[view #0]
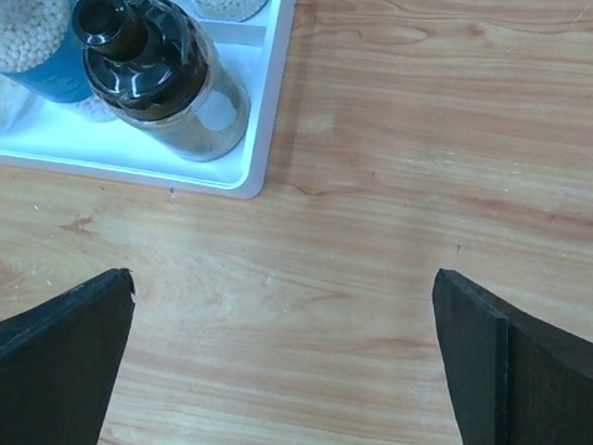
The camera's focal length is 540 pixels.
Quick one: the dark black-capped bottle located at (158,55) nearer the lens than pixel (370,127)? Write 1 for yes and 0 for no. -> 1
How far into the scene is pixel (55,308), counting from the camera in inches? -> 4.4
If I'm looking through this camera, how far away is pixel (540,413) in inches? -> 3.3
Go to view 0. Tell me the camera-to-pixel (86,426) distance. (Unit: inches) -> 4.7
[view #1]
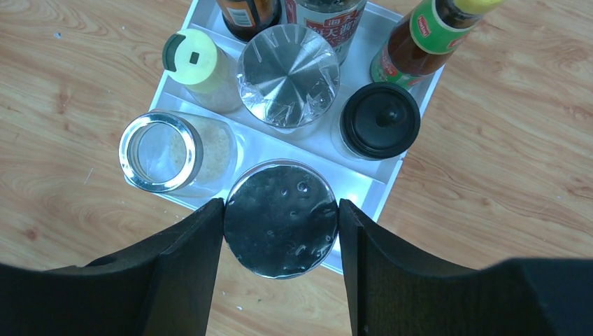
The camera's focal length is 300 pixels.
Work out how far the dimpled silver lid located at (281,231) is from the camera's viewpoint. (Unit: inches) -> 5.5
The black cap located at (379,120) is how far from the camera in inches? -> 9.3
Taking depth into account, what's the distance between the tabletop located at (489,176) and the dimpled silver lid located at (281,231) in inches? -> 12.3
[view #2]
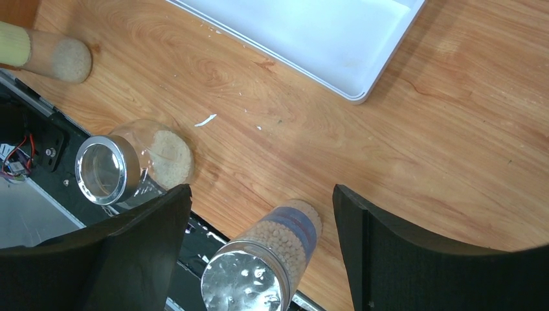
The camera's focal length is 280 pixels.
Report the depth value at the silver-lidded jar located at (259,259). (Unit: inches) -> 6.6
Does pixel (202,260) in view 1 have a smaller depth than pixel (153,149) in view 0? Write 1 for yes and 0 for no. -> 1
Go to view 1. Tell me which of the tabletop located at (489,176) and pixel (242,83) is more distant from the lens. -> tabletop located at (489,176)
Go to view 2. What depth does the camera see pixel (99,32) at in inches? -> 15.5
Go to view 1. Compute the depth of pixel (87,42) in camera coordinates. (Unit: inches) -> 14.3
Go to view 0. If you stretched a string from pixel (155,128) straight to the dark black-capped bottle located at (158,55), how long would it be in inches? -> 1.8
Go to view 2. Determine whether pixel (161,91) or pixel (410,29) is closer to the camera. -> pixel (410,29)
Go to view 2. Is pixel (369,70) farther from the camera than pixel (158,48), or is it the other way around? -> pixel (158,48)
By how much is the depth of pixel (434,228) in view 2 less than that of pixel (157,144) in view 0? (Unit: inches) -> 3.8
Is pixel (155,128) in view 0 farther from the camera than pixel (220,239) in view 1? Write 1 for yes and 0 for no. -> 1
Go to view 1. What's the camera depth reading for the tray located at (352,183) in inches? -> 13.8
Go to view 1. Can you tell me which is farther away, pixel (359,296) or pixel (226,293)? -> pixel (226,293)
